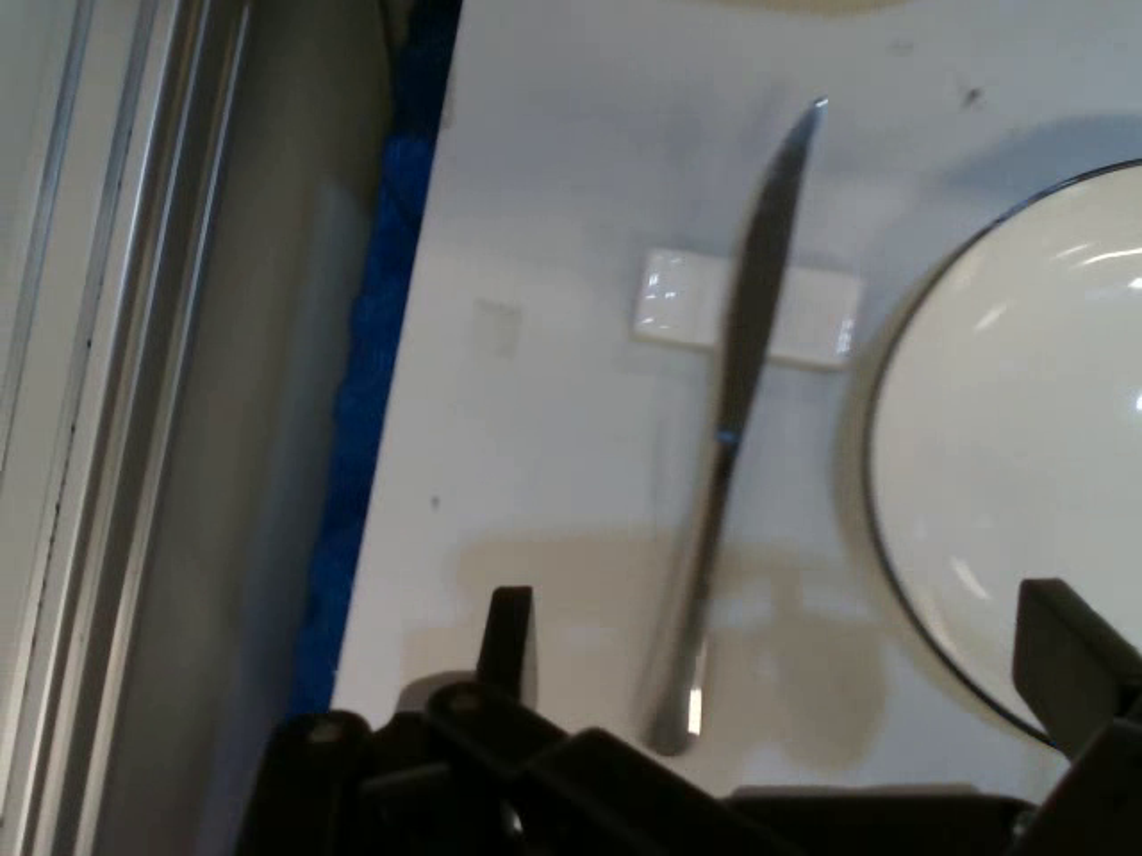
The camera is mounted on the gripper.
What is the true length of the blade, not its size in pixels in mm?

113mm

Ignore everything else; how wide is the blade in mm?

15mm

